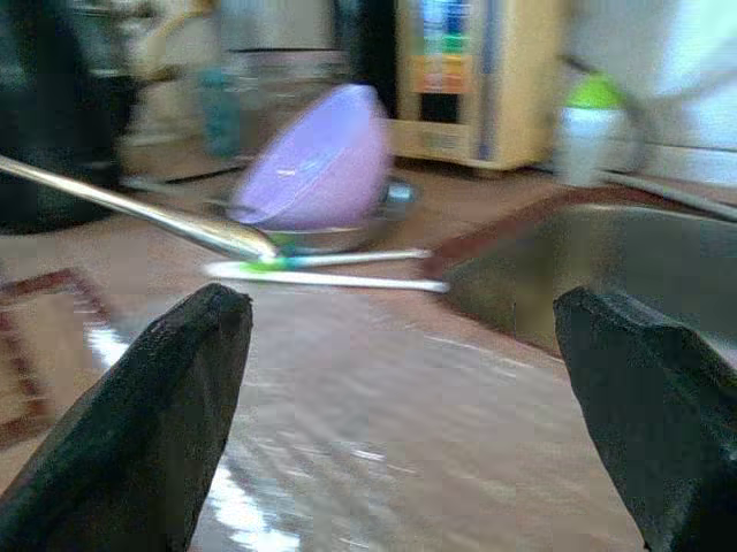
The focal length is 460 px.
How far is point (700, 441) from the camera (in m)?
0.060
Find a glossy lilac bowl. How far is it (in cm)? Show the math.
Position in the image: (318, 177)
Opposite edges: (266, 229), (383, 120)
Apparent size = sqrt((383 - 266)^2 + (229 - 120)^2) = 160 px
Real size ≈ 11.9 cm
Distance = focal length * real size / apparent size = 460 * 11.9 / 160 = 34.2 cm
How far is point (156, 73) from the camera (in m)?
0.615
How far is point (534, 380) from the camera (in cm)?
21.5
